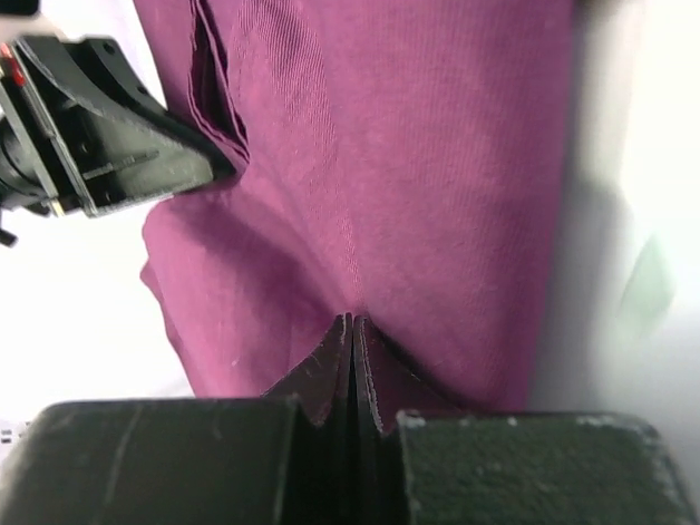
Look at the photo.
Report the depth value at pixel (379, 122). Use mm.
It's roughly 92 millimeters from the lens.

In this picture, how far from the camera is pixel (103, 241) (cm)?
Close to 69.0 centimeters.

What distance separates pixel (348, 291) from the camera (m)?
Looks like 0.147 meters.

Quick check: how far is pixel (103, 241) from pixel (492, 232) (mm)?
I'd say 733 millimeters.

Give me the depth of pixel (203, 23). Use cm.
Depth: 20.2 centimeters.

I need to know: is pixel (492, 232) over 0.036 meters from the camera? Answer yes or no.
yes

